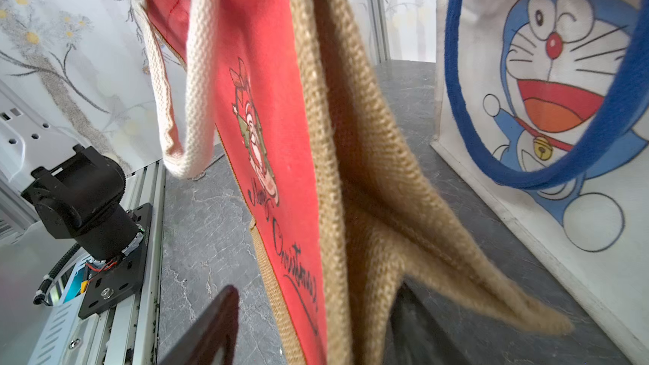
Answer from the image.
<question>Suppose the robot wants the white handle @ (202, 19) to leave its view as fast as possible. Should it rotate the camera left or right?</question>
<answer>Right</answer>
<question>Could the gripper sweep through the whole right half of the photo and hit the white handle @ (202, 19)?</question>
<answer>No</answer>
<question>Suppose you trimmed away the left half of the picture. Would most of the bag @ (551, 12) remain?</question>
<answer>Yes</answer>
